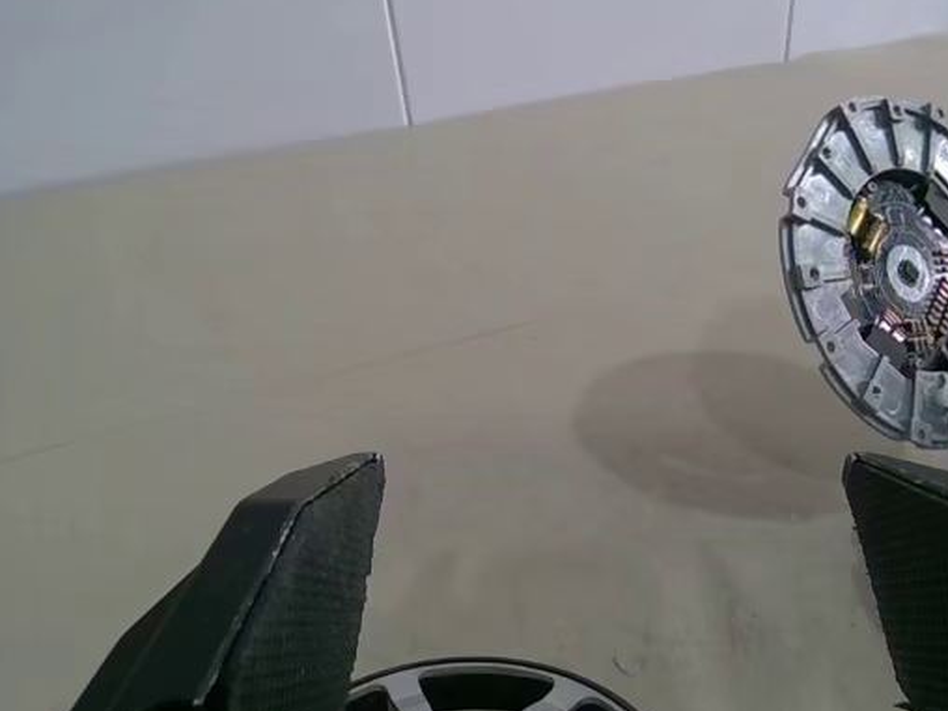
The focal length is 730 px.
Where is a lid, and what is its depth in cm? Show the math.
Location: (907, 264)
Edge pixels: (873, 97), (945, 446)
Span in pixels = sqrt((945 - 873)^2 + (446 - 97)^2) = 356 px
Physical span: about 9.2 cm
Depth = focal length * physical span / span in pixels = 730 * 9.2 / 356 = 18.9 cm
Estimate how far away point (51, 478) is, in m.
0.235
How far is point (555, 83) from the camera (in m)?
0.656
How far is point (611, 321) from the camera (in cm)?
30.3
